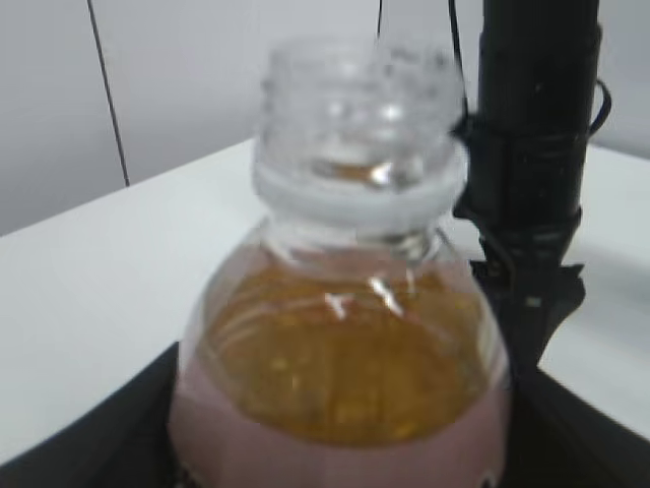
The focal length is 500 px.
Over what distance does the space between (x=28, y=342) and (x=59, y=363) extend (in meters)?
0.03

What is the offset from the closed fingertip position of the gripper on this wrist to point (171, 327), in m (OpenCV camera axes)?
(-0.097, 0.026, 0.186)

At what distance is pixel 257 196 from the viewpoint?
0.45 metres

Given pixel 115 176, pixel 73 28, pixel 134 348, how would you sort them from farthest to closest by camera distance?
1. pixel 115 176
2. pixel 73 28
3. pixel 134 348

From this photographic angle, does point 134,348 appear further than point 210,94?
No

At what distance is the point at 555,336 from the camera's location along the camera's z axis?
0.32 m

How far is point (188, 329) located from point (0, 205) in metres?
0.30

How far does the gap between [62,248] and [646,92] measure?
633mm

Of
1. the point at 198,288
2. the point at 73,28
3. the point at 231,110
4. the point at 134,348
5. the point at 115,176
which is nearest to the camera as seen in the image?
the point at 134,348

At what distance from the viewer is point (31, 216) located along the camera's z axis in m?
0.50

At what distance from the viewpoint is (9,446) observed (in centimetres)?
23.7

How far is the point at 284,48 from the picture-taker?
2.154ft

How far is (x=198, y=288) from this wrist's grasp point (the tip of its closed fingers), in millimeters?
235

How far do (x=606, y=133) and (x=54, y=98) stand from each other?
63.0 centimetres

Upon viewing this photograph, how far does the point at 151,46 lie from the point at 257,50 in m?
0.15

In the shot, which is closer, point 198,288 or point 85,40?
point 198,288

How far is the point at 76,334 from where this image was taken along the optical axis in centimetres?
30.0

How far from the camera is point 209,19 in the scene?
579 mm

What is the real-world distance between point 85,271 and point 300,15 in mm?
478

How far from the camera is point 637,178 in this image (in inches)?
20.10

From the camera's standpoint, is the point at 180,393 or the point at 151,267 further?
the point at 151,267

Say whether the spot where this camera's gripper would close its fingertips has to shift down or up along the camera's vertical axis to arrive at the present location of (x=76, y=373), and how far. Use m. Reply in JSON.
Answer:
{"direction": "down", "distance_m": 0.044}

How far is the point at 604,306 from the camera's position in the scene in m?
0.34

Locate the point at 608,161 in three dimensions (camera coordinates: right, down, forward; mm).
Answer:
(305, -71, 542)

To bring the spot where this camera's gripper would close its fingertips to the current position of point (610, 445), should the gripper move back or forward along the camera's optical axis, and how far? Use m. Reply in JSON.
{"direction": "back", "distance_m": 0.044}

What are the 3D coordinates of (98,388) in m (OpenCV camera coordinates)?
(-0.120, 0.085, 0.267)

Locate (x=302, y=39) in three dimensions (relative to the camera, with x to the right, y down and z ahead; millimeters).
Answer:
(-31, -252, 674)
